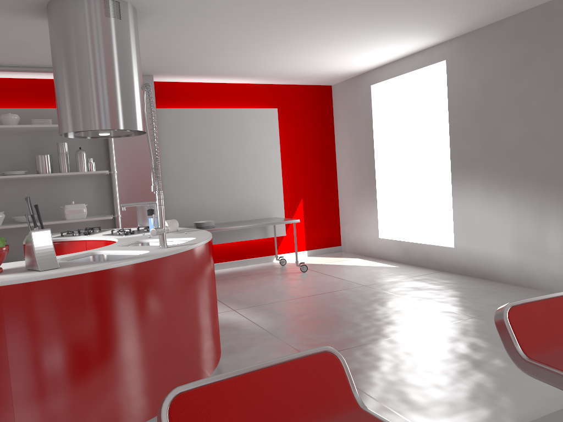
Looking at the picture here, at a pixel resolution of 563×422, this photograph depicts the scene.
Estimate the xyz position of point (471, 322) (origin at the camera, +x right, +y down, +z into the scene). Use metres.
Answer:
(1.48, 0.87, 3.79)

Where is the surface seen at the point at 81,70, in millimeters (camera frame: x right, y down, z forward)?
(-1421, -1000, 3457)

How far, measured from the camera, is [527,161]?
4.59m

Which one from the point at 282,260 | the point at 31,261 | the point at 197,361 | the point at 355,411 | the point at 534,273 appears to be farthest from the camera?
the point at 282,260

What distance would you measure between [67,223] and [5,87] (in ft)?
5.69

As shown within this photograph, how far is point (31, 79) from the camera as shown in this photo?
5790 millimetres

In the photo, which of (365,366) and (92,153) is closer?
(365,366)

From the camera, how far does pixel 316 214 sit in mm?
7504

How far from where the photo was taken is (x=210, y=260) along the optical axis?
3010 millimetres

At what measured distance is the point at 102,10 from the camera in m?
3.47

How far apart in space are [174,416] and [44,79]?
19.6 feet

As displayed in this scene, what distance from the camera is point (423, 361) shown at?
3.09 meters

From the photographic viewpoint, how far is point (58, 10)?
346 centimetres

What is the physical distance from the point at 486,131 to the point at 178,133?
365cm

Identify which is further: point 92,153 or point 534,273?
point 92,153

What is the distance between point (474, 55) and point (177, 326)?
4.19 metres

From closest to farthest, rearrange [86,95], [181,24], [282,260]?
[86,95]
[181,24]
[282,260]

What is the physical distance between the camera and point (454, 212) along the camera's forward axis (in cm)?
549

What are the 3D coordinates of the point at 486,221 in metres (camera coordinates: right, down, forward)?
(2.14, 0.11, 5.09)

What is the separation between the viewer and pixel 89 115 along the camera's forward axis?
348 cm

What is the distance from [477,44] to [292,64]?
212cm

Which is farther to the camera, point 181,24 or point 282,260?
point 282,260

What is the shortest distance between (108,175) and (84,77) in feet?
8.52
